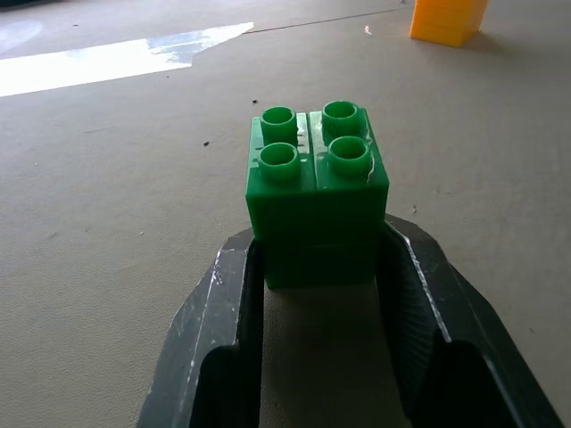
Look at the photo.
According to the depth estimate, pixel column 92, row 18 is 31.7 centimeters from the camera.
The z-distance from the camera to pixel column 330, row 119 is 9.1 centimeters.
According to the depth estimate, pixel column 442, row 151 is 13.7 centimeters from the camera.
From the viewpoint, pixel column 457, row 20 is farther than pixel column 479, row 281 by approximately 10.3 centimeters.
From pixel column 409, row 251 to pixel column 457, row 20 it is 17.7 centimeters.
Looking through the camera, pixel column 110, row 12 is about 32.4 centimeters away.
